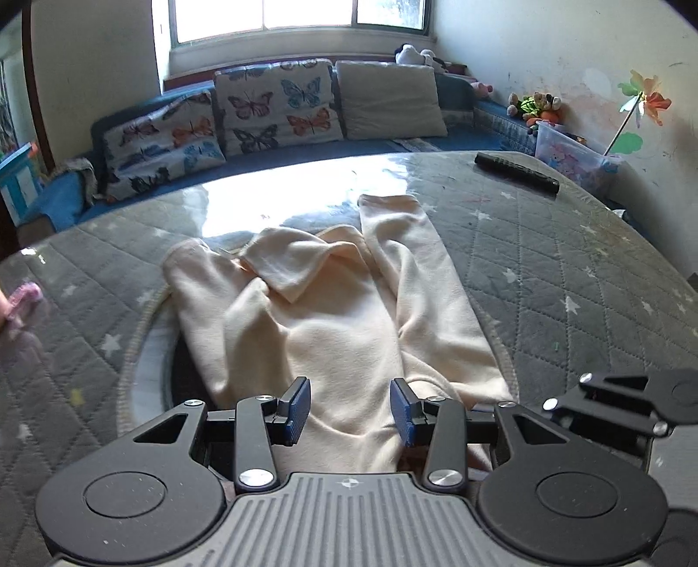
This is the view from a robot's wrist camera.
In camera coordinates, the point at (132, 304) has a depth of 26.1 cm.
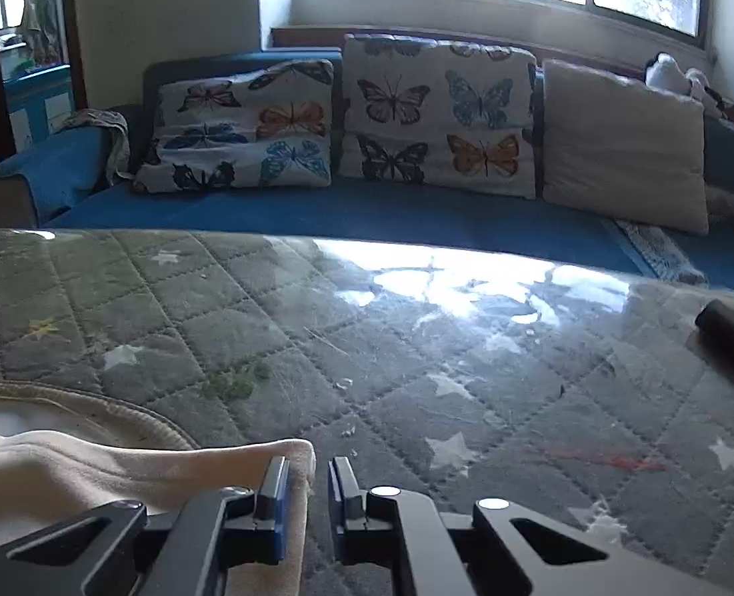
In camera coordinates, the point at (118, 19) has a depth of 153.5 cm.
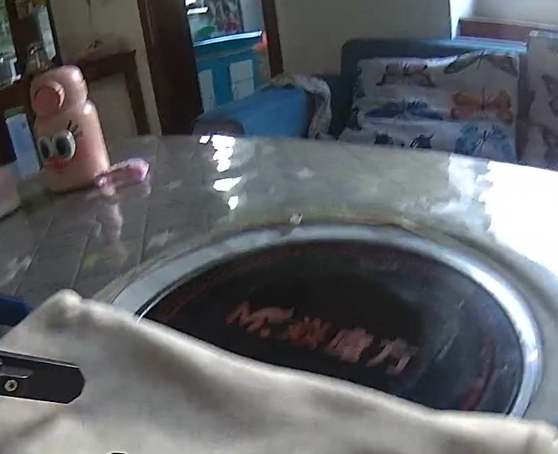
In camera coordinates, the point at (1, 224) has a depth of 51.9 cm.
